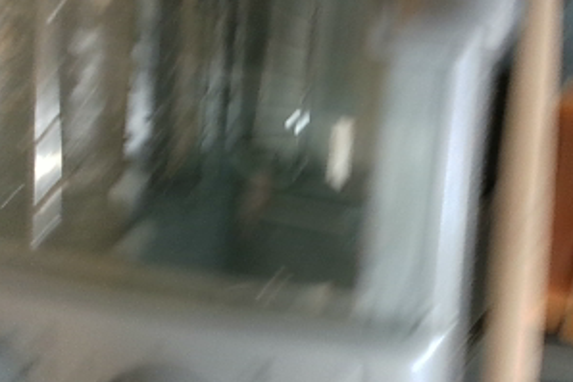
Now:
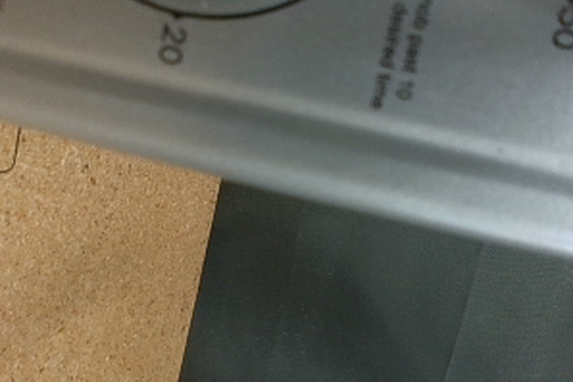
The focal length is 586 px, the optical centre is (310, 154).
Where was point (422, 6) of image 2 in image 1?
out of view
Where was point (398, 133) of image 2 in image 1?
out of view
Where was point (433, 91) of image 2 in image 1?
out of view
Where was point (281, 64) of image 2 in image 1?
out of view
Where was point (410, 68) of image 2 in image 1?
out of view
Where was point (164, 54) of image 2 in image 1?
out of view
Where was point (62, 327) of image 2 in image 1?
out of view
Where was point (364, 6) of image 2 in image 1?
out of view
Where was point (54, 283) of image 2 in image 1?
out of view
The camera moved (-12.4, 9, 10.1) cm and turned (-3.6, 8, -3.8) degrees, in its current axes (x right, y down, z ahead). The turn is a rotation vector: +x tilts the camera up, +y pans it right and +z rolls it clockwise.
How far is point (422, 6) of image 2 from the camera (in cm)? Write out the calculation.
Same point in image 1: out of view, so can't triangulate
Depth ≈ 6.1 cm
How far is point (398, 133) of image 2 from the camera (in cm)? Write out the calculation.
Same point in image 1: out of view, so can't triangulate
Depth ≈ 6.3 cm
